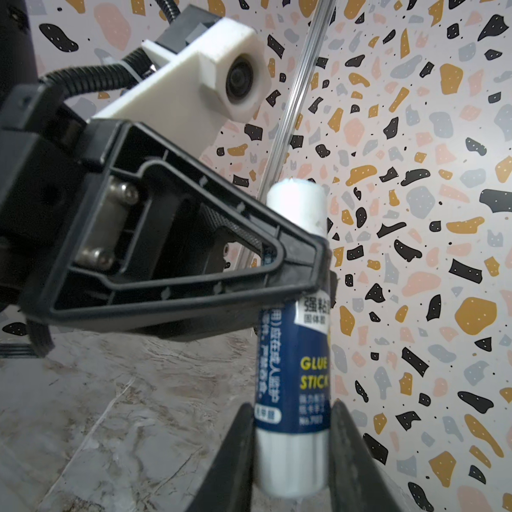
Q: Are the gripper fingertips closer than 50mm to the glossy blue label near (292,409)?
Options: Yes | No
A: Yes
